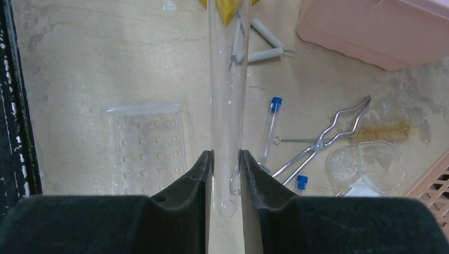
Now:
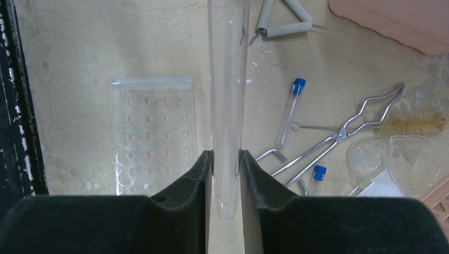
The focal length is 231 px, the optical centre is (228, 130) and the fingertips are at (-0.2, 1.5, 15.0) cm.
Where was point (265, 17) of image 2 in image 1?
[235, 46]
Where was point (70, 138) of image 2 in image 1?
[67, 164]
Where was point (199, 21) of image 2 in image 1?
[183, 52]
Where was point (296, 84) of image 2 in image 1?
[274, 103]
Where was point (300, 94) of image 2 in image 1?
[278, 111]
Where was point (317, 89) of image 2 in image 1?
[293, 105]
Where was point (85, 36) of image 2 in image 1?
[81, 70]
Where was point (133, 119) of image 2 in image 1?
[126, 143]
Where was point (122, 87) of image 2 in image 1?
[116, 113]
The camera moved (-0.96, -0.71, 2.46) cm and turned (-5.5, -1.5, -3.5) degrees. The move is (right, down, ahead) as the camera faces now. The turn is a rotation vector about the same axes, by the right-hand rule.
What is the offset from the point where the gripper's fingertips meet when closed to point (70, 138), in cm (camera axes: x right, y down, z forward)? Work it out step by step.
Same point in image 1: (67, 164)
Lens distortion: small
With the camera's turn undone = (67, 164) rotated by (5.5, 1.5, 3.5) degrees = (76, 132)
Shift in x = 76 - 70 = 6 px, too small to triangulate
Depth by eye ~ 23.9 cm
Right of the camera ~ -16.7 cm
Down from the camera ~ 0.8 cm
Offset = (right, down, depth) - fingertips = (-16.7, 0.8, 23.9) - (-0.2, 1.5, 15.0) = (-16.5, -0.7, 8.9) cm
Would the fingertips close on that exact spot? no
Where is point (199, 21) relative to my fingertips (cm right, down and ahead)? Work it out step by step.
Same point in image 1: (183, 52)
Lens distortion: small
With the camera's turn undone = (183, 52) rotated by (5.5, 1.5, 3.5) degrees = (193, 24)
Shift in x = 193 - 199 = -6 px, too small to triangulate
Depth by eye ~ 26.2 cm
Right of the camera ~ -3.4 cm
Down from the camera ~ -12.5 cm
Offset = (right, down, depth) - fingertips = (-3.4, -12.5, 26.2) - (-0.2, 1.5, 15.0) = (-3.2, -14.0, 11.2) cm
Would the fingertips close on that exact spot? no
